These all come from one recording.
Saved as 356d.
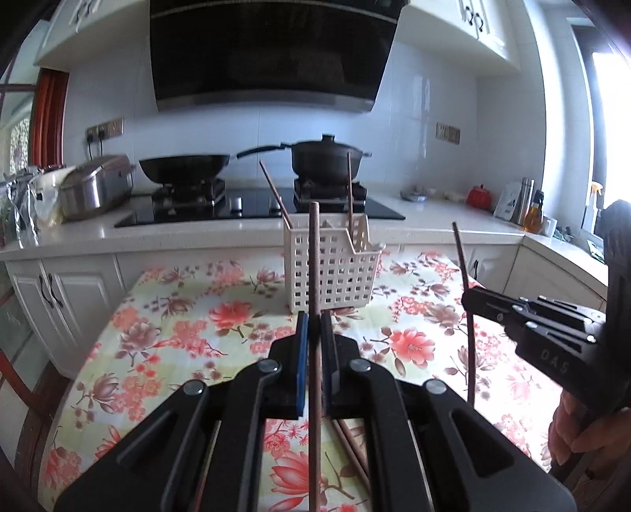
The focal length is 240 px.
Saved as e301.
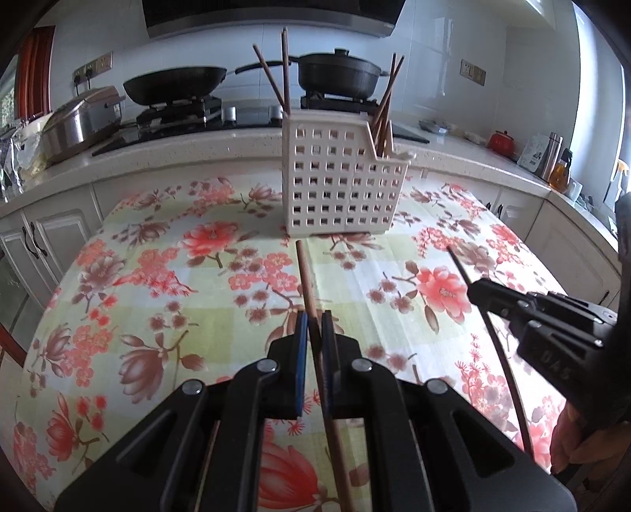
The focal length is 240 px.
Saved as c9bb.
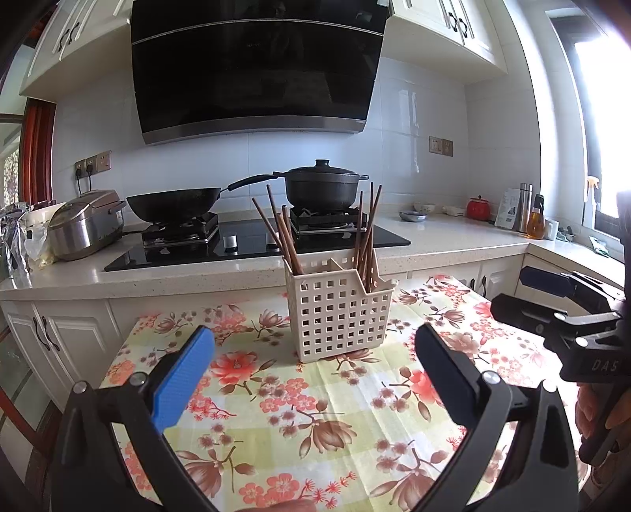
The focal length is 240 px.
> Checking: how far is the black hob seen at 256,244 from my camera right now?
Close to 59.6 cm.
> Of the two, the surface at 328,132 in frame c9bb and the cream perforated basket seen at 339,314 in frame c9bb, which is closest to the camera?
The cream perforated basket seen at 339,314 in frame c9bb is nearer the lens.
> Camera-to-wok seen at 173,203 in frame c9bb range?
It's about 54.5 cm away.
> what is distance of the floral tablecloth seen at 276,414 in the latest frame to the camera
Approximately 25.4 cm.
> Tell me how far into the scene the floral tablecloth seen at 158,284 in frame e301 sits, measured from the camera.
About 22.5 cm.
